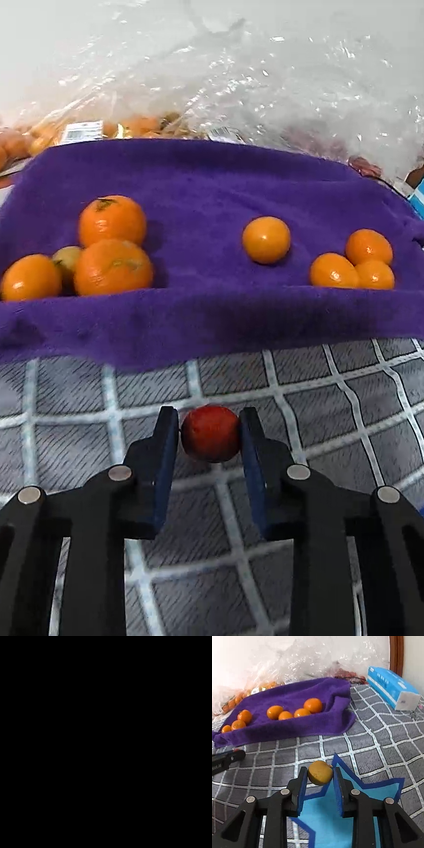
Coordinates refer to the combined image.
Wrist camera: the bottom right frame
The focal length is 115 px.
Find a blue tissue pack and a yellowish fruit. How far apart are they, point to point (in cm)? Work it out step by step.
Blue tissue pack: pixel (392, 687), depth: about 20.3 cm
Yellowish fruit: pixel (320, 775), depth: about 11.0 cm
Offset in the image plane: about 22.8 cm
Depth offset = 20.3 - 11.0 = 9.3 cm
Straight-line distance = sqrt(offset in the image plane^2 + depth offset^2) = sqrt(22.8^2 + 9.3^2) = 24.6 cm
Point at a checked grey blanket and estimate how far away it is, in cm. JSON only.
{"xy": [401, 748], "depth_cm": 15.4}
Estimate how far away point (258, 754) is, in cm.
19.7
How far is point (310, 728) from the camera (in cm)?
20.0
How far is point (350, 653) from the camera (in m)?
0.363
